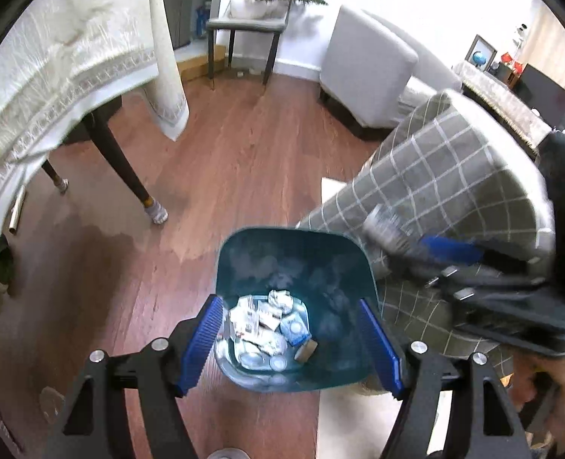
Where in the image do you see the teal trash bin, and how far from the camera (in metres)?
(349,268), 0.373 metres

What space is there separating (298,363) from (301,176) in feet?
2.00

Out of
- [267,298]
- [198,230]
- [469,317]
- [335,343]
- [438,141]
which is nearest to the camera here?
[469,317]

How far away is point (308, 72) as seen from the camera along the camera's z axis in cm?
139.2

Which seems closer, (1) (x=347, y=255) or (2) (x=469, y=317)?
(2) (x=469, y=317)

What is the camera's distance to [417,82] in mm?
949

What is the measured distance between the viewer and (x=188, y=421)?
355 mm

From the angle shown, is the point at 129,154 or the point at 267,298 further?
the point at 129,154

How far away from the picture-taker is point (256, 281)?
50.2 cm

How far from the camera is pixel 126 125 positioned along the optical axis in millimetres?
856

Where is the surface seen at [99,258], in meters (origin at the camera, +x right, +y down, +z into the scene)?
(-0.536, 0.077, 0.518)

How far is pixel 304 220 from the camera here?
0.46 m

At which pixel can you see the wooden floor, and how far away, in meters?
(229, 165), 0.793 meters

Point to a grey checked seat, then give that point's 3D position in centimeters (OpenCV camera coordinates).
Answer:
[452,169], at (19.2, -7.0, 20.7)

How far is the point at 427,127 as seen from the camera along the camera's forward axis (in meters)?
0.24

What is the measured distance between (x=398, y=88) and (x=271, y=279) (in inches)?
35.63

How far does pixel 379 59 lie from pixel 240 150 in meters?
0.71

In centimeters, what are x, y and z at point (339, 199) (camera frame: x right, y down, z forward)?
(9.4, -5.0, 37.0)

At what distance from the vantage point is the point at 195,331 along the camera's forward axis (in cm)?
9.0

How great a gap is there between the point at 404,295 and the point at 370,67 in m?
0.95
